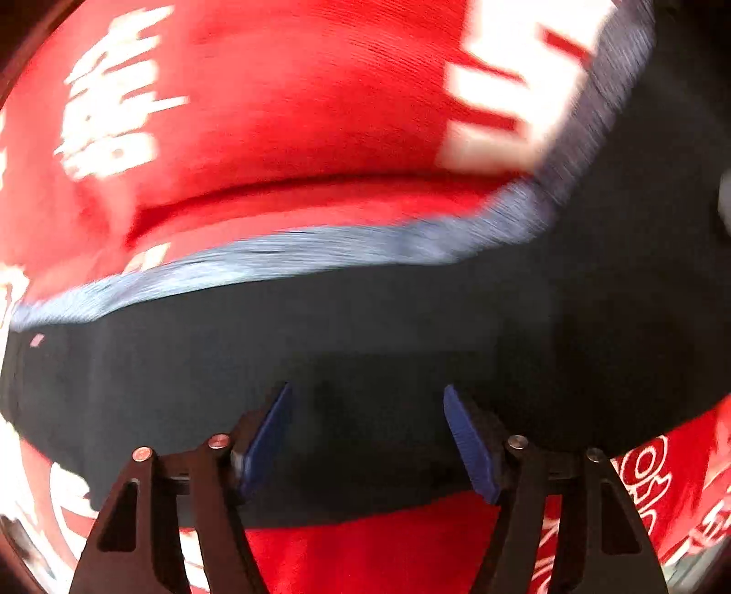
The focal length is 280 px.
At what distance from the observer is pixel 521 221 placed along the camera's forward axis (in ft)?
0.523

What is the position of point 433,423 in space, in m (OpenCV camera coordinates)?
(0.030, 0.051, 0.119)

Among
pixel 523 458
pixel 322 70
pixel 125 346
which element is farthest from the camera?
pixel 125 346

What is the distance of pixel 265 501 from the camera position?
0.360 feet

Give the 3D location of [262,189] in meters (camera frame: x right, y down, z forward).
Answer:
(-0.072, -0.084, 0.173)

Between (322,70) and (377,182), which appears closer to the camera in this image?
(322,70)

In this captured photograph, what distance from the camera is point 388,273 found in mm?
159

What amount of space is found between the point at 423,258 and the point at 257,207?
11.7 cm

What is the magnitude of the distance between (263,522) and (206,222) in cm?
19.9

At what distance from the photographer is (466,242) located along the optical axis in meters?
0.164

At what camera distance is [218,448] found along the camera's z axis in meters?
0.071

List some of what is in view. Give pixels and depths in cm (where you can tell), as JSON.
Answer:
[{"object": "black pants", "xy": [365, 328], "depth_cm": 14.3}, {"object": "red blanket", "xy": [283, 137]}]

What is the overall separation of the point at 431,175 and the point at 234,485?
0.660 feet

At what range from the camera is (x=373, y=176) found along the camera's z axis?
0.176 metres

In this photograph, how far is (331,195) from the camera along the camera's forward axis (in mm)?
177

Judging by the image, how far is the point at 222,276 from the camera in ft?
0.533

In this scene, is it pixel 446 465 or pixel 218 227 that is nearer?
pixel 446 465
